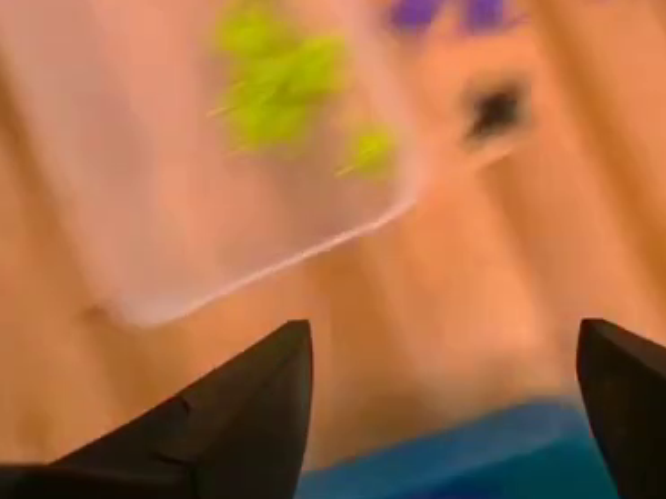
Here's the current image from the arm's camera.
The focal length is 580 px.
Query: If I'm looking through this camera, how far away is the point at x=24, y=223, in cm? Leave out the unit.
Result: 32.4
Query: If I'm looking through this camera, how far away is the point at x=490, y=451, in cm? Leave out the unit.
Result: 24.6
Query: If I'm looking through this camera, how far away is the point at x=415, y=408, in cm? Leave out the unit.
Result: 25.7
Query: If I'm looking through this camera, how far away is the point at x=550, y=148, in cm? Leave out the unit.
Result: 22.6
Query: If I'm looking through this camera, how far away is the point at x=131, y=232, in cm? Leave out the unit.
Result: 30.1
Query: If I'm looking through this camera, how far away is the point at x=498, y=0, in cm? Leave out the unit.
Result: 22.7
